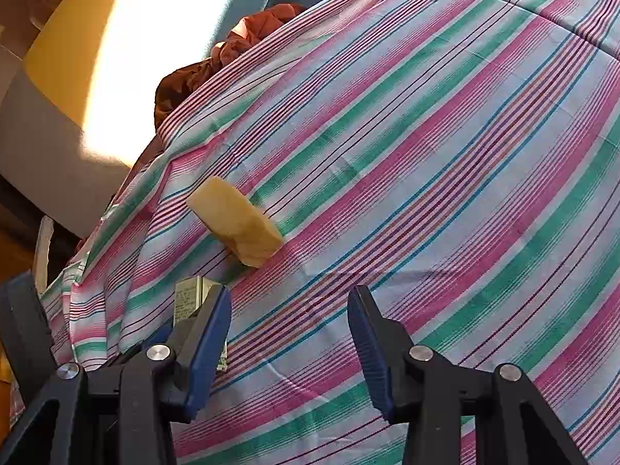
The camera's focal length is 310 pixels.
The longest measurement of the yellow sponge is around 0.08 meters.
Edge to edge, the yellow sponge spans 0.03 meters.
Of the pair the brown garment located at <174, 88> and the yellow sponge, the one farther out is the brown garment.
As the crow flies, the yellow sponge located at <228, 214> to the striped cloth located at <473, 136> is 0.18 meters.
